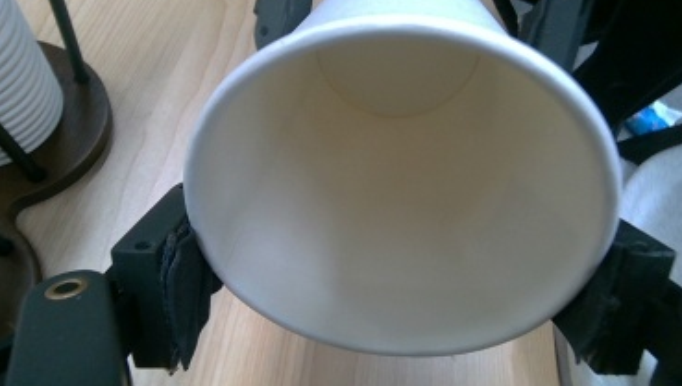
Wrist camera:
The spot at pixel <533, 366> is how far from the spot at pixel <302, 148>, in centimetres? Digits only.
19.7

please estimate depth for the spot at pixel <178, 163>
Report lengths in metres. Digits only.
0.224

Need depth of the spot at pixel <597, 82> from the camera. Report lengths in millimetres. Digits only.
398

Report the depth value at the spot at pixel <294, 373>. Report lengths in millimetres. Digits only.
189

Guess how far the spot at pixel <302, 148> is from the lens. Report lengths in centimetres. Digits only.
10.5

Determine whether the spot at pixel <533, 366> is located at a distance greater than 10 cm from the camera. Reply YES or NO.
YES

